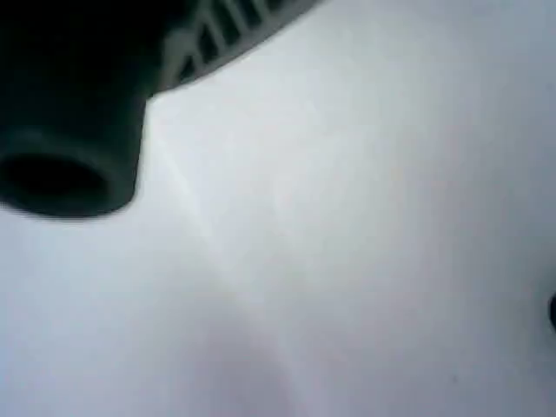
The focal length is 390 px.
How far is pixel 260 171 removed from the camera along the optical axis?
0.207 m

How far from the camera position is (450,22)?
179mm

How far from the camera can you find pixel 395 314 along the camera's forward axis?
22.7cm

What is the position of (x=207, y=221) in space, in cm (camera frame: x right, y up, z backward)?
(-3.6, -1.0, -21.8)

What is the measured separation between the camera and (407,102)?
7.52 inches

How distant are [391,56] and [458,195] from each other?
7.8cm

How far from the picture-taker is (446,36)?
0.593 feet

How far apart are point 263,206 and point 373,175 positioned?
0.060m

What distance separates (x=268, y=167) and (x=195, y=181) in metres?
0.040

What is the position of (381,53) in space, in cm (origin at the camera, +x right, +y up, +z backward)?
(5.1, 7.0, -18.5)

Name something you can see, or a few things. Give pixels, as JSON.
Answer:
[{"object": "black sleeve", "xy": [70, 130]}]

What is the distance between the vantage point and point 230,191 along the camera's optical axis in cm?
21.2

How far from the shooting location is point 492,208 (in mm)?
204

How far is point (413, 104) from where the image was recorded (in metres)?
0.191
